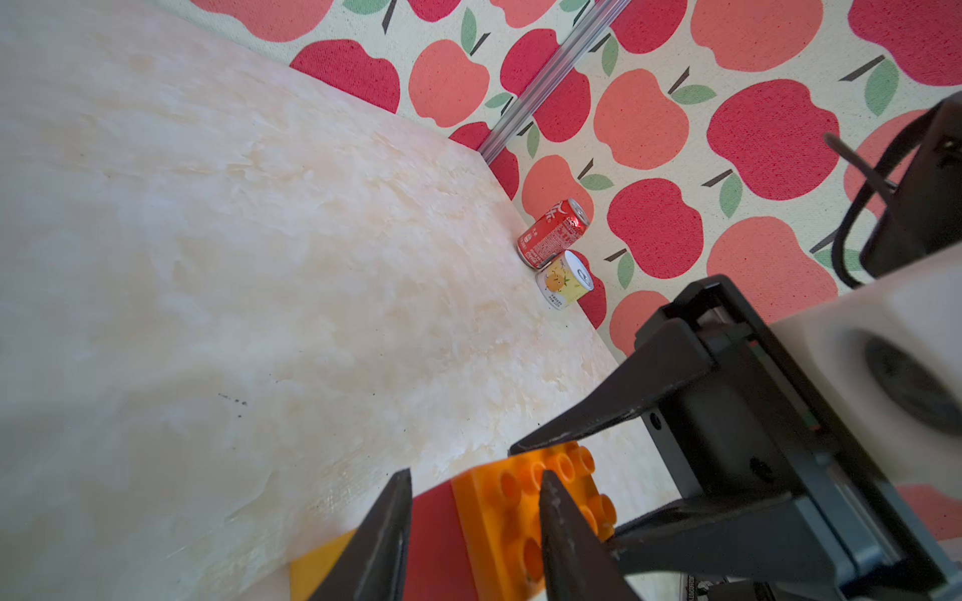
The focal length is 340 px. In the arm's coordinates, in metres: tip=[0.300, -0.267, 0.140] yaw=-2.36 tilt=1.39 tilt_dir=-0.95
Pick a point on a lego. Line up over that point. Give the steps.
Lego: pixel (496, 491)
Where the gripper would land: (475, 484)
Offset right in the picture ≈ 0.004 m
Offset up in the picture ≈ -0.003 m
Picture right, in the arm's axes = (cos(yaw), sin(yaw)) = (cos(-2.36), sin(-2.36)) = (-0.710, -0.704)
Picture up, in the arm's axes = (-sin(yaw), cos(yaw)) = (0.704, -0.710)
Move = offset right * picture right + offset up * picture up = 0.004 * (-0.710, -0.704) + (-0.003) * (0.704, -0.710) = (-0.005, -0.001) m
Target = tip + move = (0.300, -0.267) + (-0.005, -0.001) = (0.295, -0.268) m
Distance to move = sqrt((-0.005)^2 + (-0.001)^2) = 0.005 m
Lined up to begin with (within 0.02 m)? 0.005 < 0.02, so yes
